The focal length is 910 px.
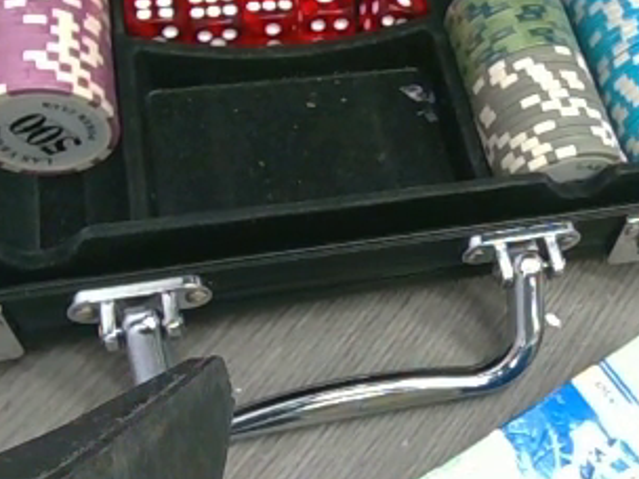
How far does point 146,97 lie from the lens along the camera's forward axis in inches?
12.00

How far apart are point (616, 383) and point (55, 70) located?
6.88 inches

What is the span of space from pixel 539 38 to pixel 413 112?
0.172 ft

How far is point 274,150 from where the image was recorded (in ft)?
0.981

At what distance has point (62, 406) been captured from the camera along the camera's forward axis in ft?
0.856

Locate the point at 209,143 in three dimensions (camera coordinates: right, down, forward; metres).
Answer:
(-0.033, -0.030, 0.300)

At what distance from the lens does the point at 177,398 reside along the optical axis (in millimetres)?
132

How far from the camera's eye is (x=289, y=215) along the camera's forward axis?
0.243 meters

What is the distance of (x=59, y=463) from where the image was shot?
10.5 centimetres

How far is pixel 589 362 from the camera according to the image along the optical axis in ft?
0.870

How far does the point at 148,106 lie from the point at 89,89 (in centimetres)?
3.9

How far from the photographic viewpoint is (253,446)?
0.253 metres

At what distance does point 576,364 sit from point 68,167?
0.533 ft

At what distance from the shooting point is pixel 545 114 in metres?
0.257

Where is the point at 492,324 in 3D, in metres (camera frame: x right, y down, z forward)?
(0.053, 0.026, 0.272)

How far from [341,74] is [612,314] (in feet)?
0.398

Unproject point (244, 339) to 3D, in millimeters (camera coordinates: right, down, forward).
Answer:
(-20, 29, 270)
